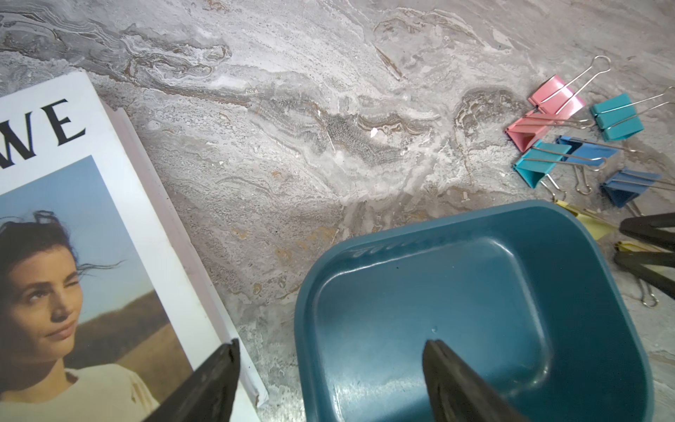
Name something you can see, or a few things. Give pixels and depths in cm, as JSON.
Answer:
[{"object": "magazine", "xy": [55, 218], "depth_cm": 14.8}]

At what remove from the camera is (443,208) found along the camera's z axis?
0.798 ft

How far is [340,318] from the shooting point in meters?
0.199

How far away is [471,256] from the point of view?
9.11 inches

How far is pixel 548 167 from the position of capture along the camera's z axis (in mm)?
251

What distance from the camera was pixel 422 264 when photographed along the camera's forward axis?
22.2cm

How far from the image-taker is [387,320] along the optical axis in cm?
20.5

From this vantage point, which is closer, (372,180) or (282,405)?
(282,405)

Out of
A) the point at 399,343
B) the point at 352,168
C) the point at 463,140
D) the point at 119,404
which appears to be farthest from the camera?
the point at 463,140

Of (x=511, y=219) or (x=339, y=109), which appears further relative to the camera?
(x=339, y=109)

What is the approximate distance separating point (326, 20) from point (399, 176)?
198mm

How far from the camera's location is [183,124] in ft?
0.721

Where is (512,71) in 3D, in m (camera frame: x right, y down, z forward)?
(0.237, -0.173, 0.311)

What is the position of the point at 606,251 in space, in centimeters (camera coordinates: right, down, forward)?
(30.9, 4.3, 26.5)

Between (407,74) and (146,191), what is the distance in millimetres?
284

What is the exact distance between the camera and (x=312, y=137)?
23.8 cm

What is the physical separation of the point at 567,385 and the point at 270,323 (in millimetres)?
256

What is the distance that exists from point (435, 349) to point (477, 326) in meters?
0.171
